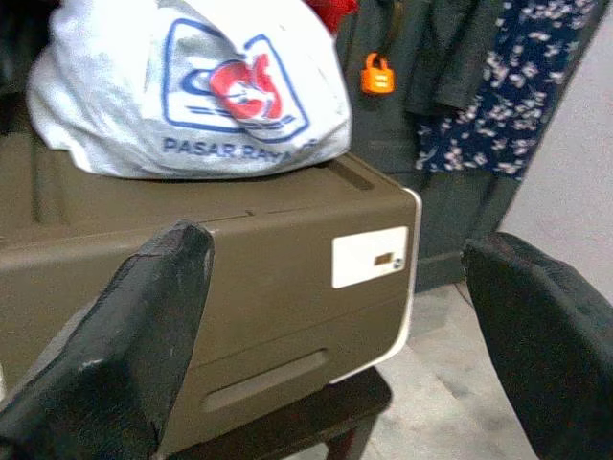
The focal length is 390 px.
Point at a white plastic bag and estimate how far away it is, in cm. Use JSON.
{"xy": [154, 88], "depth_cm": 35.7}
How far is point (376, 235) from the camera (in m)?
0.407
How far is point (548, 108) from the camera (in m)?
1.040
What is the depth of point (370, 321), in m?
0.440
